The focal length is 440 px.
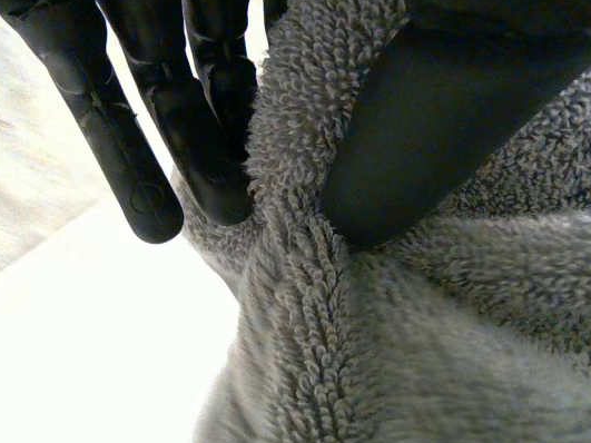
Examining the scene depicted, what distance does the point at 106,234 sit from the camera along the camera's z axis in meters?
0.521

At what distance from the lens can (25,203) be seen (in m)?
0.519

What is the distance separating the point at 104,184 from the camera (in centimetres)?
58.4

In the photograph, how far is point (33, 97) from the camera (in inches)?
20.61

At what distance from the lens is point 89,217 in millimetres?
571

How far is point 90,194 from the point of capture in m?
0.572

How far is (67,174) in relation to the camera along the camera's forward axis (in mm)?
552

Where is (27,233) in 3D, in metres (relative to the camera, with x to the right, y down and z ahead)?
(-0.329, 0.014, 0.520)

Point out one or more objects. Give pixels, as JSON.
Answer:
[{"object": "towel", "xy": [424, 336]}]

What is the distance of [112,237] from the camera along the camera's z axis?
0.506 metres
